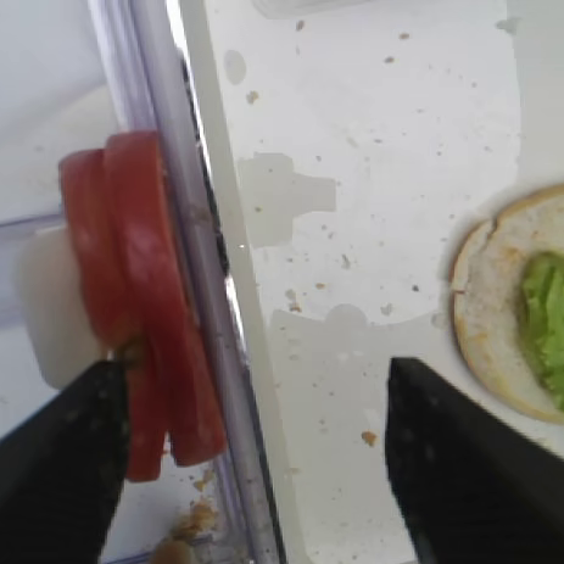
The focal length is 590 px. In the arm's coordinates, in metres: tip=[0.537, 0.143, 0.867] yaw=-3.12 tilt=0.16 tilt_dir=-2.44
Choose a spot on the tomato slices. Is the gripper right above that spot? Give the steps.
Tomato slices: at (138, 306)
Spot straight below the gripper: (224, 279)
Error right in the image ≈ -0.025 m
Error up in the image ≈ 0.012 m (measured in the arm's xy plane; from this camera angle, the point appears below the landing spot)
Image right, in the arm's axes = (cos(yaw), sin(yaw)) = (cos(-3.12), sin(-3.12)) = (-1.000, -0.022)
Image up, in the arm's axes = (-sin(yaw), cos(yaw)) = (0.022, -1.000)
Move = error right · image right + error up · image up = -0.025 · (-1.000, -0.022) + 0.012 · (0.022, -1.000) = (0.025, -0.011) m
Goal = tip + move = (0.537, 0.143) + (0.025, -0.011) = (0.562, 0.132) m
Distance to move = √(0.025² + (-0.011)²) = 0.027 m
Lined up (within 0.02 m)? 0.027 ≥ 0.02, so no
